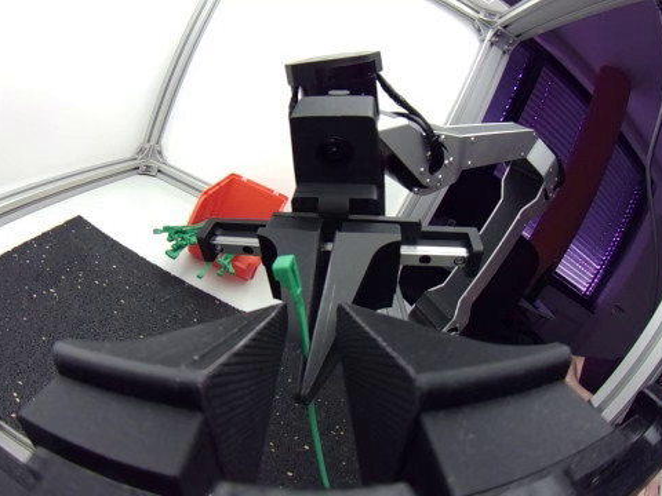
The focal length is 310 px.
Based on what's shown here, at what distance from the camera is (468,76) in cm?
63.4

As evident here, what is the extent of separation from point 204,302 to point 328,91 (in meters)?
0.37

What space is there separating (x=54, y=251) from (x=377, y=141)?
47.2 cm

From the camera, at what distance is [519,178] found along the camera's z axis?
15.63 inches

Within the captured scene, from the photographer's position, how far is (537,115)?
6.694 ft

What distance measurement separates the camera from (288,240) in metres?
0.15

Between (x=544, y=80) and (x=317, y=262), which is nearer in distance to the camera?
(x=317, y=262)

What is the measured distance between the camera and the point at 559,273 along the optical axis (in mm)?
2483

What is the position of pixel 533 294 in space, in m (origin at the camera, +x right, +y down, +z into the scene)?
(1.259, 0.308, 1.645)

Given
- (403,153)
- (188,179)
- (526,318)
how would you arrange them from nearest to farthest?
1. (403,153)
2. (188,179)
3. (526,318)

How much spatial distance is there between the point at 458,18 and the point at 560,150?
231.7cm

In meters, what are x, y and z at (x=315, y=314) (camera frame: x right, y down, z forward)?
(-0.007, 0.029, 0.134)

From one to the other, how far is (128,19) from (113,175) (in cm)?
37.3

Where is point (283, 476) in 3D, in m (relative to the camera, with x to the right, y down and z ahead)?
(-0.044, 0.239, 0.260)

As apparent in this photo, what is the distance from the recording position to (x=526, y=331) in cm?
142.1

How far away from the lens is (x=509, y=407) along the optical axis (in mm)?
34

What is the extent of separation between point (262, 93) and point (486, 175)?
1663 mm

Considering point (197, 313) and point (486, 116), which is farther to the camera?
point (486, 116)

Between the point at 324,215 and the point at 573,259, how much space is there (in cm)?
332.8

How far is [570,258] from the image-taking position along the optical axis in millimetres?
2435

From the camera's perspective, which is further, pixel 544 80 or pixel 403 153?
pixel 544 80

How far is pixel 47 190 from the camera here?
0.39 meters

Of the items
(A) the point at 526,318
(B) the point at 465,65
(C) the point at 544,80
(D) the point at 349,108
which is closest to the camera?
(D) the point at 349,108
